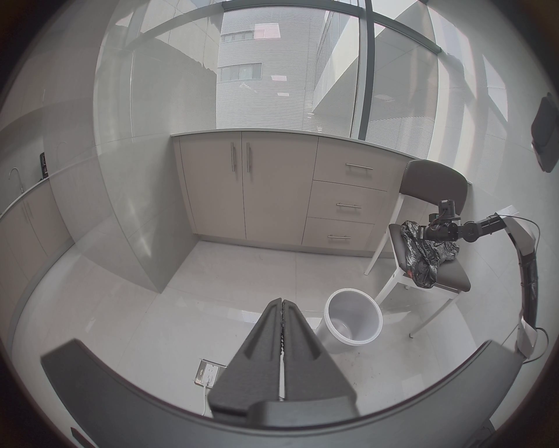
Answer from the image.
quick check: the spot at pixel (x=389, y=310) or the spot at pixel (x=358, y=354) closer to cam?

the spot at pixel (x=358, y=354)

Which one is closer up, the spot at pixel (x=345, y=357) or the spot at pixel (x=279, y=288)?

the spot at pixel (x=345, y=357)

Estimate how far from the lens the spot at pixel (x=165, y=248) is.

742 mm

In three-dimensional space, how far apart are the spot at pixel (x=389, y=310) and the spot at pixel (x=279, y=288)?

686 mm

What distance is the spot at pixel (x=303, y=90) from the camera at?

901 mm

